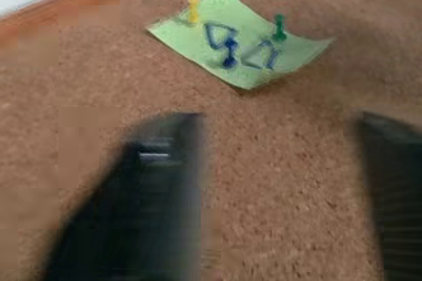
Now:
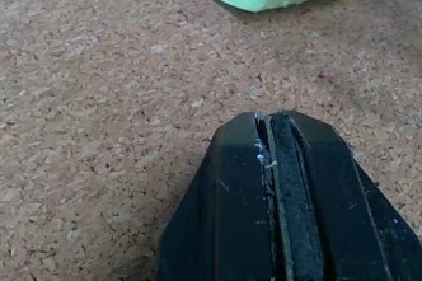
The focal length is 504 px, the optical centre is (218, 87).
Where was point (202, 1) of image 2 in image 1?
[208, 78]
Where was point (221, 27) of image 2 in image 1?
[224, 98]
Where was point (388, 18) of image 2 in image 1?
[340, 86]
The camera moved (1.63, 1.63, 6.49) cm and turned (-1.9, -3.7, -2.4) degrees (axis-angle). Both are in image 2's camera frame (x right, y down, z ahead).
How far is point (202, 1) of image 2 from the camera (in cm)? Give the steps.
Match in image 1: (208, 78)
Lens distortion: small
Without the rotation = (208, 78) rotated by (1.9, 3.7, 2.4) degrees = (241, 62)
Shift in y = 62 - 1 = 61 px
Pixels from centre = 62 - 87 = -25 px
Depth = (focal length × move down - pixels from centre × move ahead) / shift = (504 × 1.63 - (-25) × 6.49) / 61 = (821.52 - (-162.25)) / 61 = 983.77 / 61 = 16.1 cm
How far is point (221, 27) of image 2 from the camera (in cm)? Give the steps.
Match in image 1: (224, 98)
Lens distortion: small
Without the rotation = (224, 98) rotated by (1.9, 3.7, 2.4) degrees = (256, 82)
Shift in y = 82 - 27 = 55 px
Pixels from centre = 82 - 87 = -5 px
Depth = (focal length × move down - pixels from centre × move ahead) / shift = (504 × 1.63 - (-5) × 6.49) / 55 = (821.52 - (-32.45)) / 55 = 853.97 / 55 = 15.5 cm
